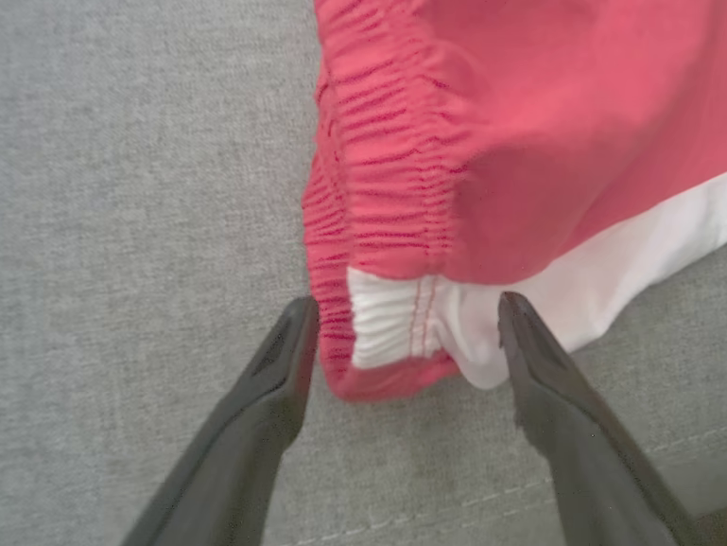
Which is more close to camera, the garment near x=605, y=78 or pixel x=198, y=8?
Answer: The garment near x=605, y=78
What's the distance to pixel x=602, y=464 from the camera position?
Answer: Approximately 62 mm
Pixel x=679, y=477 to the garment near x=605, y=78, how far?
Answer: Approximately 121 mm
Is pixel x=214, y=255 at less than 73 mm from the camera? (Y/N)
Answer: N
